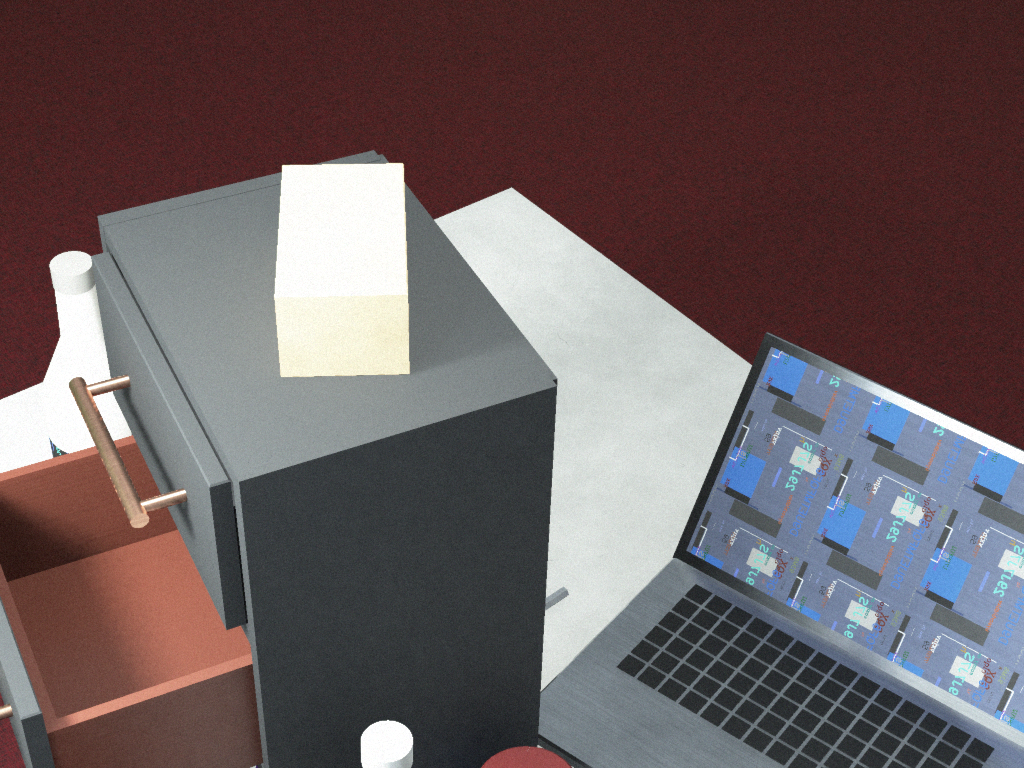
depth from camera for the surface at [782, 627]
Approximately 4.5 feet.

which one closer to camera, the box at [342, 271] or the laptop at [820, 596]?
That's the box.

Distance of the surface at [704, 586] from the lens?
4.6 feet or so.

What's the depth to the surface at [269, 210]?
Somewhere near 3.6 feet.

